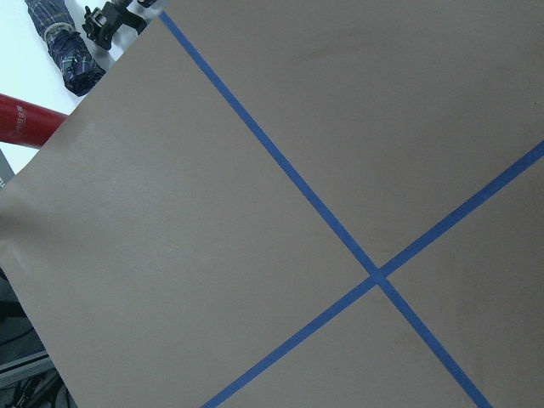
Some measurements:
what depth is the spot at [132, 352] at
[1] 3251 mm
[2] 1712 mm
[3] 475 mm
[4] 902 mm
3
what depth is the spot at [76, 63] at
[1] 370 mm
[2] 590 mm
2
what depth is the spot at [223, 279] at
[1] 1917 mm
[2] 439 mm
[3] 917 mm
2
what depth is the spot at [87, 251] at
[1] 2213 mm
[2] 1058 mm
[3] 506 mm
3
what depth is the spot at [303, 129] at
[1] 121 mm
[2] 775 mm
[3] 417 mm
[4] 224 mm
3
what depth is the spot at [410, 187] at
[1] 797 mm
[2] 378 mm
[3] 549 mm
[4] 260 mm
2
